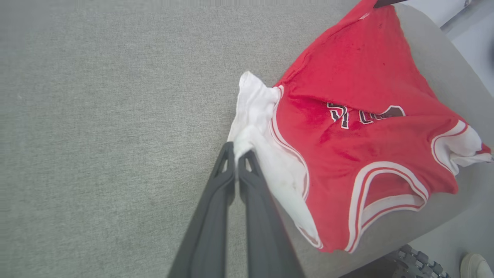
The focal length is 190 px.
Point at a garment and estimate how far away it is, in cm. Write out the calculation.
Location: (379, 143)
Opposite edges: (298, 58), (418, 209)
Span in the image = sqrt((418 - 298)**2 + (209 - 58)**2) = 193 px
Real span ~ 26.3 cm
Depth = focal length * real span / span in the image = 190 * 26.3 / 193 = 25.9 cm
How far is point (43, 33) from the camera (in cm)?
21.5
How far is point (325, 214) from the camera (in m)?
0.201
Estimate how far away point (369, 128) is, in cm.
25.1
